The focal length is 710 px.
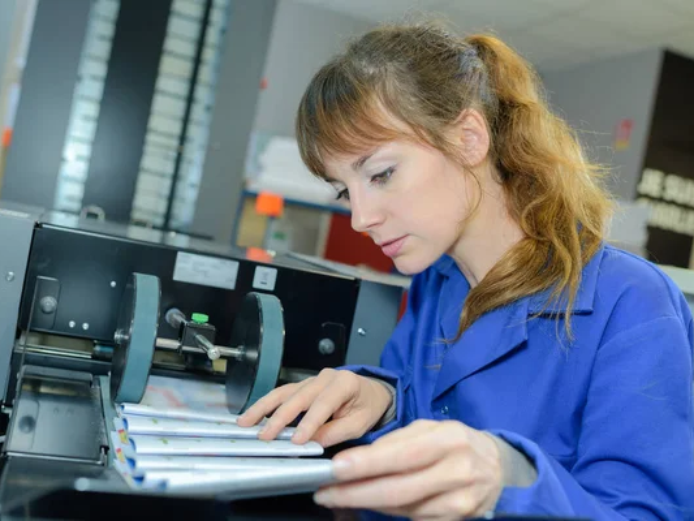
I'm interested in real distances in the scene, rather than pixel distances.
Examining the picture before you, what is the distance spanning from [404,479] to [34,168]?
9.47 feet

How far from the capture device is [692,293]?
3.60ft

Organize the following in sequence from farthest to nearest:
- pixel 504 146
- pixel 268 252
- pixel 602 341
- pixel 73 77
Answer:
pixel 73 77 → pixel 268 252 → pixel 504 146 → pixel 602 341

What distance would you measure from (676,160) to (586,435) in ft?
17.3

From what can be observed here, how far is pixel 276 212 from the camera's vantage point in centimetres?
421

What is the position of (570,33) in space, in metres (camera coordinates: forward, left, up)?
(5.42, -1.70, 1.72)

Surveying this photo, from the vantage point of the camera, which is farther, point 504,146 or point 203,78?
point 203,78

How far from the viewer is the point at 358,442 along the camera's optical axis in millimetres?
866

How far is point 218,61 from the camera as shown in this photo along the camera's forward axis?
10.8 feet

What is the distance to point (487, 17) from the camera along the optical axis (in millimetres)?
5358

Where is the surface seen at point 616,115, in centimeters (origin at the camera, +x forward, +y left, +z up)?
(573, -216, 116)

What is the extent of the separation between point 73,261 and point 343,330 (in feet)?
1.32

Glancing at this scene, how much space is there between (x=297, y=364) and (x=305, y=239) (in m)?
3.53

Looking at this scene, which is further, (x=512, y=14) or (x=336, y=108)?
(x=512, y=14)

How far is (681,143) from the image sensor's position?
5417 mm

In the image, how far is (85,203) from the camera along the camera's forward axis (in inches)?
122

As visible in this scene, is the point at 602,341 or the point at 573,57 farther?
the point at 573,57

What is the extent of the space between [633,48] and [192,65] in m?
3.77

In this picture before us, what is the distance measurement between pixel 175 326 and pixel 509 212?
49 cm

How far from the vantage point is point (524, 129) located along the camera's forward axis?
3.15ft

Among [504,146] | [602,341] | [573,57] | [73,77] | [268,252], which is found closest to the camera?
[602,341]

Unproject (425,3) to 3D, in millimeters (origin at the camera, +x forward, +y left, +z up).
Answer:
(5256, -574, 1890)

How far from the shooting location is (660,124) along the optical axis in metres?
5.38
